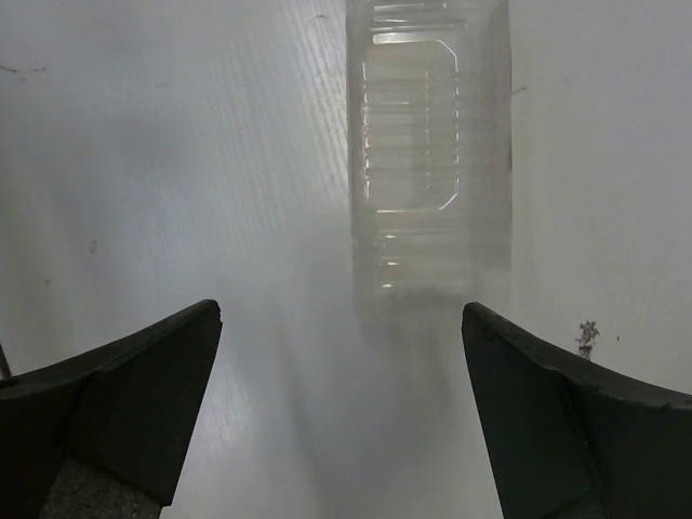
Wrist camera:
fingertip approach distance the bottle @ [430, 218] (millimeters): 116
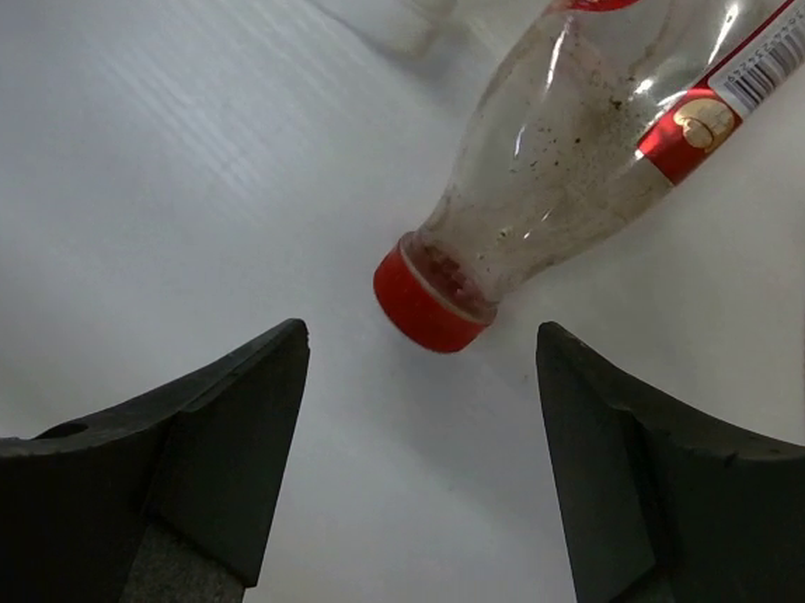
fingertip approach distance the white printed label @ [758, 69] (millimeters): 37
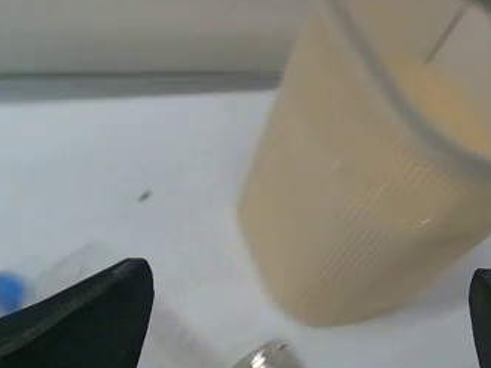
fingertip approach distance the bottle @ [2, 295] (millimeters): 155
